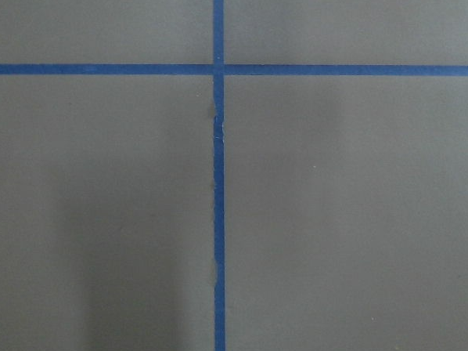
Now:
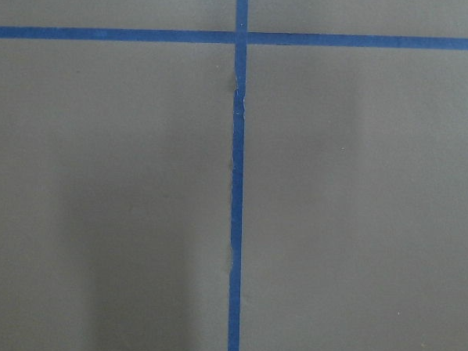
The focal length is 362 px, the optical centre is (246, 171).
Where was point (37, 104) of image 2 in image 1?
[31, 134]
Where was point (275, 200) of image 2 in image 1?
[255, 216]
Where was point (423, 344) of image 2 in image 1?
[396, 346]
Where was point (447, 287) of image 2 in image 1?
[415, 291]
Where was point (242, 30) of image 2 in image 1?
[219, 62]
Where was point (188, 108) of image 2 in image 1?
[171, 134]
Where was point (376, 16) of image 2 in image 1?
[340, 47]
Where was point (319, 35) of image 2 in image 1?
[289, 65]
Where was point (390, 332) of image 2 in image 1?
[365, 336]
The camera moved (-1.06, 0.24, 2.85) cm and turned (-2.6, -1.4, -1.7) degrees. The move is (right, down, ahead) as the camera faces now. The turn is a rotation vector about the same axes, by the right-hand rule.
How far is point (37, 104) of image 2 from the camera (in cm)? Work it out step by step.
In image 1: (31, 134)
Lens distortion: small
Corrected for the turn = (31, 134) rotated by (2.6, 1.4, 1.7) degrees = (43, 112)
Shift in y = 112 - 104 = 8 px, too small to triangulate
Estimated depth ~ 31.4 cm
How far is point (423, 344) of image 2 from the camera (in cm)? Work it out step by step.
In image 1: (396, 346)
Lens distortion: small
Corrected for the turn = (396, 346) rotated by (2.6, 1.4, 1.7) degrees = (398, 332)
Shift in x = 398 - 423 = -25 px
Pixels from centre = 398 - 246 = 152 px
Depth = (focal length * move right - pixels from centre * move ahead) / shift = (362 * (-1.06) - 152 * 2.85) / (-25) = (-383.72 - 433.2) / (-25) = -816.92 / (-25) = 32.7 cm
